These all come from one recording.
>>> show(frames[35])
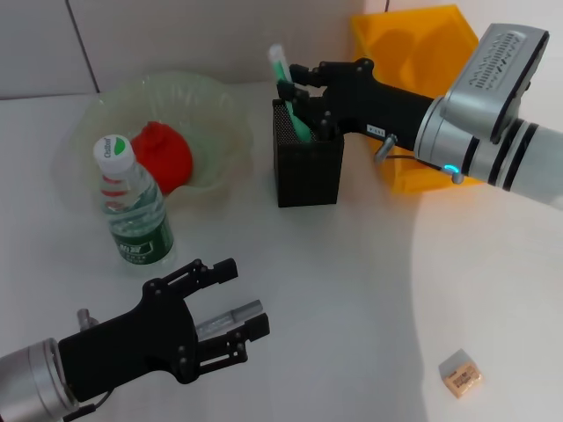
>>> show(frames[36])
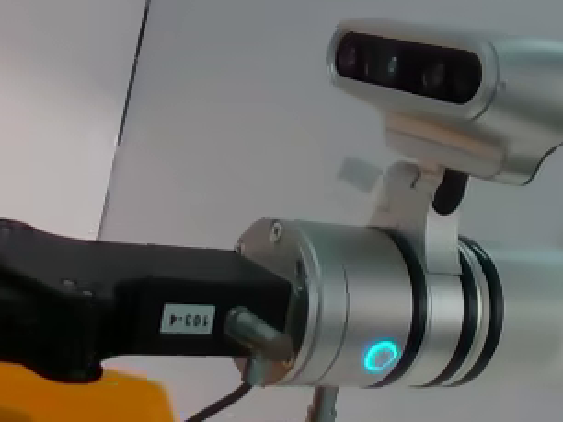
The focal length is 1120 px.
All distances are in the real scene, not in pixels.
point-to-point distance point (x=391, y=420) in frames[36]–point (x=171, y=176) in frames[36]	26.1 cm
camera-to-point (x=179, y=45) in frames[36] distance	91.0 cm
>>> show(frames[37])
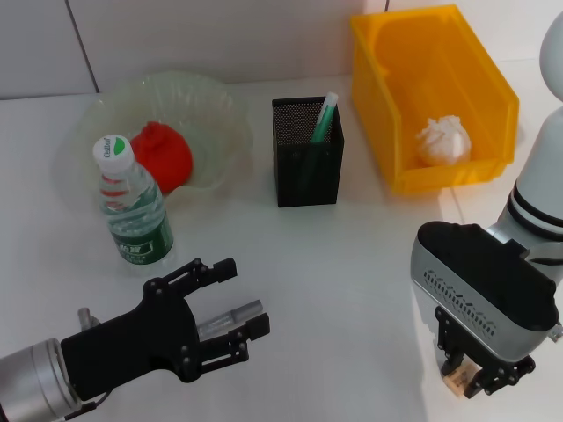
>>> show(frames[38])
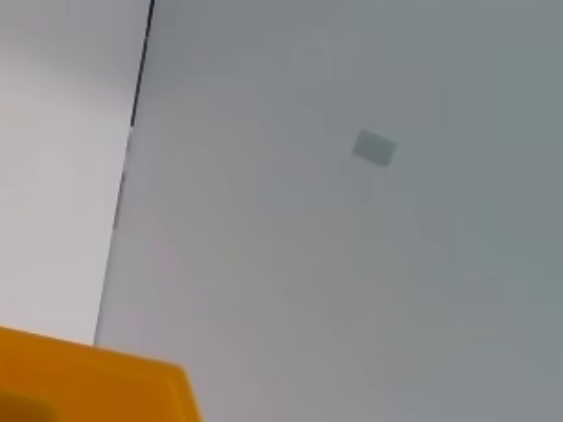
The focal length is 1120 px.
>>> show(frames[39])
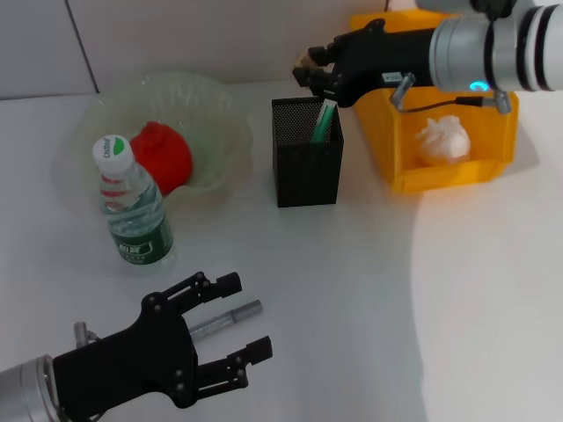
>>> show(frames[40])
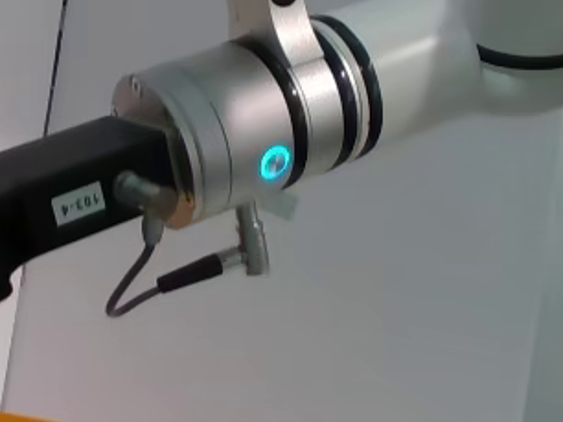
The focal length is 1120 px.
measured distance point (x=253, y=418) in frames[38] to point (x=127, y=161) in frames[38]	23.3 cm
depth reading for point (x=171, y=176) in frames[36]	90.5 cm
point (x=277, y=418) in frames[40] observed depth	86.2 cm
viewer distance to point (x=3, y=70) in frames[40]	83.9 cm
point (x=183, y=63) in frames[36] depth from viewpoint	90.9 cm
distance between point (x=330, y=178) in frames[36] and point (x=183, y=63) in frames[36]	15.5 cm
